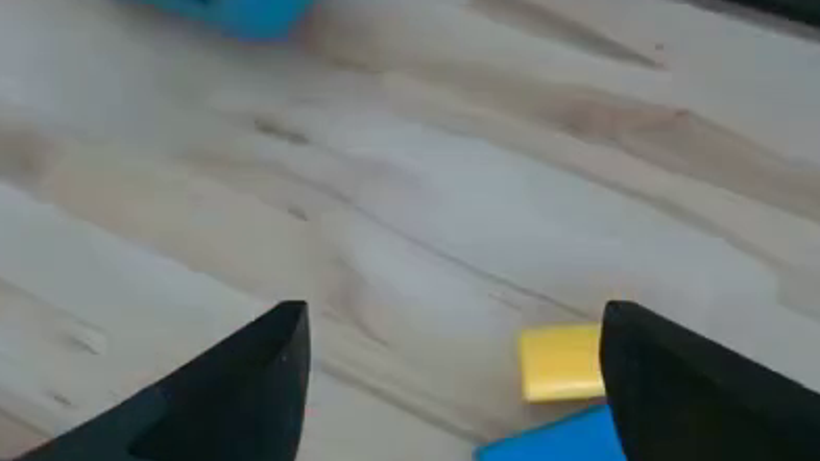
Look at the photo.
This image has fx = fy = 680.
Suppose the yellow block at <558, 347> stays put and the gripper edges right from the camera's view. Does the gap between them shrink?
yes
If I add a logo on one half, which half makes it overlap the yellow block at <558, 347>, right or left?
right
